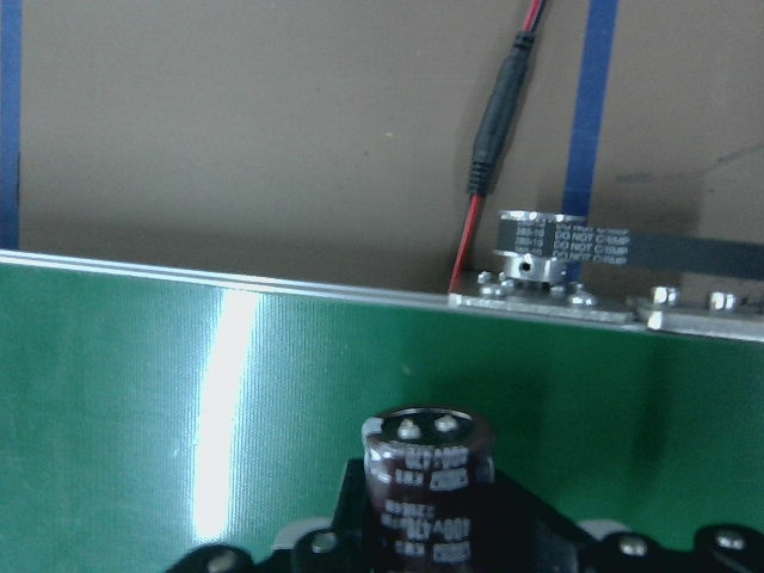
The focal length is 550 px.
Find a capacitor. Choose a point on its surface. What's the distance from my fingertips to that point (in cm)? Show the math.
Where the fingertips would meet: at (426, 490), depth ≈ 16.0 cm
Capacitor: at (427, 460), depth ≈ 11.5 cm
Forward = object depth - fingertip depth = 11.5 - 16.0 = -4.5 cm
Right of the fingertips ≈ -0.3 cm
Down from the fingertips ≈ -2.3 cm
Straight-line distance = √(forward² + right² + down²) = √((-4.5)² + (-0.3)² + (-2.3)²) = 5.1 cm
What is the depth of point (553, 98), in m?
0.20
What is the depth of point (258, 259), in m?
0.23
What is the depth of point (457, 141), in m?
0.21
